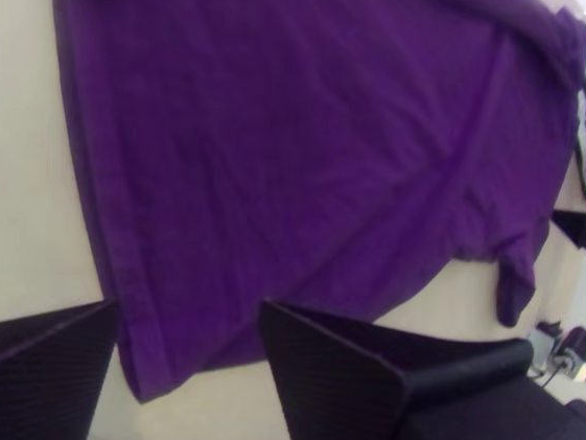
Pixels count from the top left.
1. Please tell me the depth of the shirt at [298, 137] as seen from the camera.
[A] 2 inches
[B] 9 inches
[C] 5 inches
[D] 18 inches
[B]
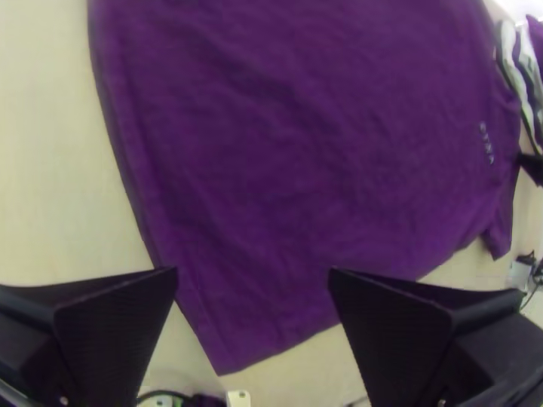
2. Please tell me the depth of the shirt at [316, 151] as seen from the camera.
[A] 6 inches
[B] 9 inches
[B]
